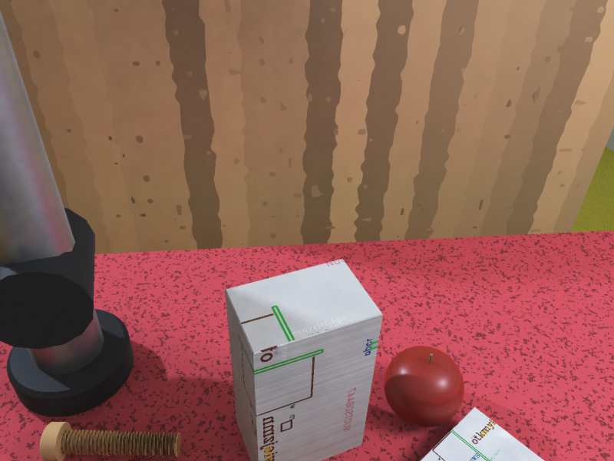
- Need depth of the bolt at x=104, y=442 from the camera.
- 17.6 inches
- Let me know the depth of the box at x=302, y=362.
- 14.6 inches
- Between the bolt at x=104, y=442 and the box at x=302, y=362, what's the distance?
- 7.9 inches
